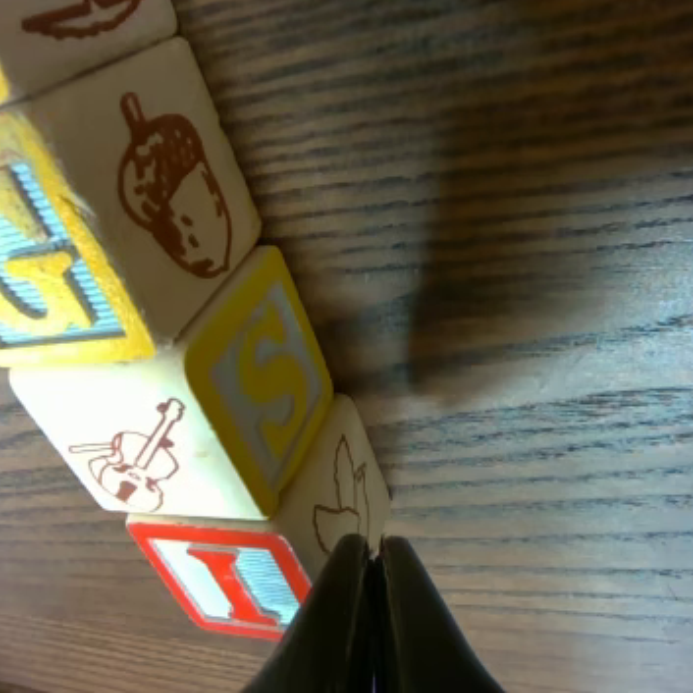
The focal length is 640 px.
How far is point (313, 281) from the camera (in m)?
0.10
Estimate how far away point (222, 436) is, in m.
0.08
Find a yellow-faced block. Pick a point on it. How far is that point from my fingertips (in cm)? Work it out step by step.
Where the fingertips would meet: at (370, 571), depth ≈ 9.5 cm
Yellow-faced block: at (65, 205), depth ≈ 6.7 cm
Forward = object depth - fingertip depth = 6.7 - 9.5 = -2.8 cm
Right of the fingertips ≈ -3.2 cm
Down from the fingertips ≈ -4.9 cm
Distance = √(forward² + right² + down²) = √((-2.8)² + (-3.2)² + (-4.9)²) = 6.5 cm
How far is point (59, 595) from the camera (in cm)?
20.2
